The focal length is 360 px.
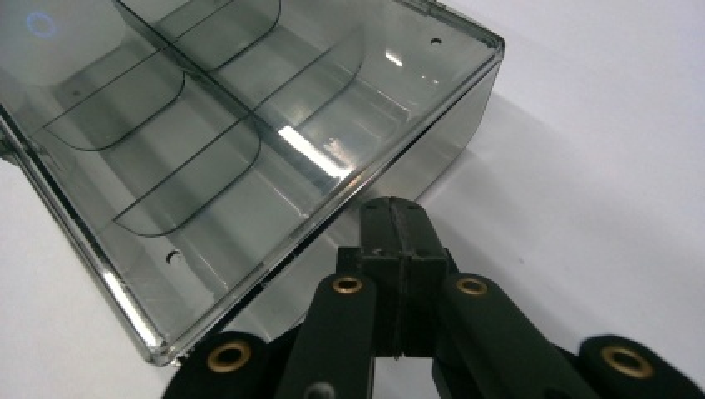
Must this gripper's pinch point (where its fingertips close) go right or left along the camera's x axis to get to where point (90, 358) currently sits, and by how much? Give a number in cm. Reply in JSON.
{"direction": "left", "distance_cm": 10.3}

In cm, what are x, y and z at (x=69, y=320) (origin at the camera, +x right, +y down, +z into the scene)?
(-10.7, 4.6, 13.6)

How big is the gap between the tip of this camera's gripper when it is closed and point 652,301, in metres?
0.092

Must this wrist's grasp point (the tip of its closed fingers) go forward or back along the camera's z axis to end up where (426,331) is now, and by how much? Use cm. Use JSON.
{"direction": "back", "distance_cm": 3.9}

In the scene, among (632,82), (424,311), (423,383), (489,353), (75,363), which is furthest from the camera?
(632,82)

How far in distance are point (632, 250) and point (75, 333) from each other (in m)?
0.202

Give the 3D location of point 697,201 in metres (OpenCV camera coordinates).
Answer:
(0.123, 0.001, 0.128)

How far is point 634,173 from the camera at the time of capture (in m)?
0.135

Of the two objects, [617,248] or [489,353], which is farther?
[617,248]

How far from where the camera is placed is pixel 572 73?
15.9cm

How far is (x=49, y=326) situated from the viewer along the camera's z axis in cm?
13.6

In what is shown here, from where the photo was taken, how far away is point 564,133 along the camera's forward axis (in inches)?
5.76

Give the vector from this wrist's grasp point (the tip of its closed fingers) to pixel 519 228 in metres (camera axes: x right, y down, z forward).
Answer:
(0.052, 0.004, 0.019)

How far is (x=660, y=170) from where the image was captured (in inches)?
5.29

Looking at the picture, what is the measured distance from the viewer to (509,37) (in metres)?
0.174

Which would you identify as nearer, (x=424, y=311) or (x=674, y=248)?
(x=424, y=311)

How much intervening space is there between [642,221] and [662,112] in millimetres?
52

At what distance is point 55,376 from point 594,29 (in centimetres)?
26.5

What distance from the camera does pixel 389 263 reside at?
7.3 centimetres

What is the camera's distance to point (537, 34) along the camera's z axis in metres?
0.172

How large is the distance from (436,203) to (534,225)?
0.036 metres

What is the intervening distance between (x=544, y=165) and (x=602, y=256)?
0.039 m

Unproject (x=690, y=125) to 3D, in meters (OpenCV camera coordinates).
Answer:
(0.133, -0.029, 0.141)

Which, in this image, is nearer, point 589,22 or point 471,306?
point 471,306

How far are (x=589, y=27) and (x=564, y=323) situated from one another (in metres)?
0.140

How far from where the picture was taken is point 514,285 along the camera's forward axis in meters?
0.123

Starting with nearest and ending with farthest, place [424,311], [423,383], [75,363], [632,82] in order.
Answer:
[424,311], [423,383], [75,363], [632,82]
